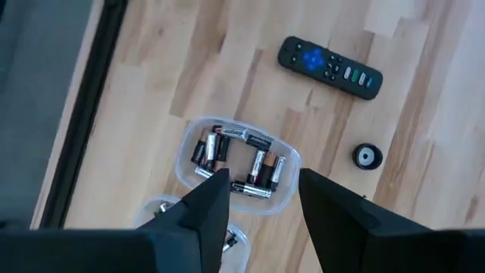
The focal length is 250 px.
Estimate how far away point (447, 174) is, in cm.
36.7
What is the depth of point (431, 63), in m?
0.354
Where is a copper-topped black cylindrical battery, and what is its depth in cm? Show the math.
Location: (263, 182)
Edge pixels: (262, 186), (269, 152)
Span in pixels = √((269 - 262)² + (186 - 152)²) = 35 px
Real span ≈ 4.9 cm
Distance from the camera = focal length × real span / span in pixels = 250 × 4.9 / 35 = 35.0 cm
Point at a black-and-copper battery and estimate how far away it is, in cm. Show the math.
Location: (258, 161)
Edge pixels: (249, 183), (262, 150)
Span in pixels = √((262 - 249)² + (183 - 150)²) = 35 px
Real span ≈ 5.0 cm
Distance from the camera = focal length × real span / span in pixels = 250 × 5.0 / 35 = 35.7 cm
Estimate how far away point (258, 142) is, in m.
0.343
